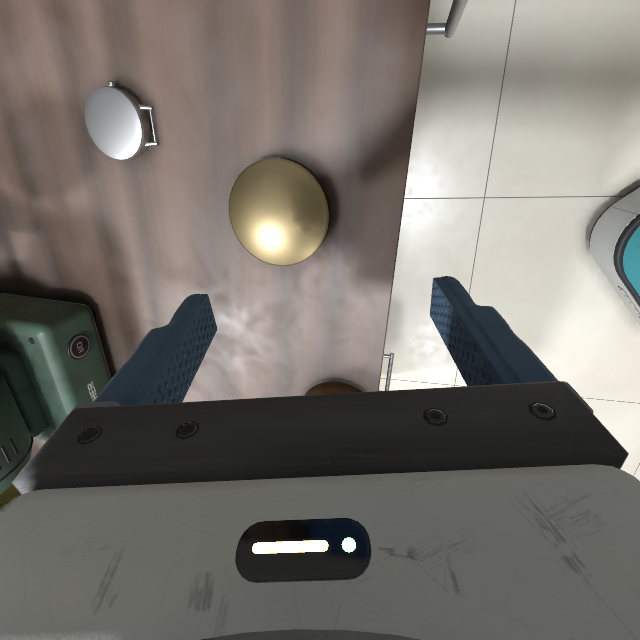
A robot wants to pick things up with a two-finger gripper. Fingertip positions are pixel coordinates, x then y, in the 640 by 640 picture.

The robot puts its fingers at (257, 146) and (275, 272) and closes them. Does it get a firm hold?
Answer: Yes

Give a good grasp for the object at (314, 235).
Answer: [[248, 146], [311, 272]]

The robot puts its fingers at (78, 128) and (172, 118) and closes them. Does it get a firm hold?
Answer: Yes

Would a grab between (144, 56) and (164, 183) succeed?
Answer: No

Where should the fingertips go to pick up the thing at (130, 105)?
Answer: [[114, 61], [131, 177]]

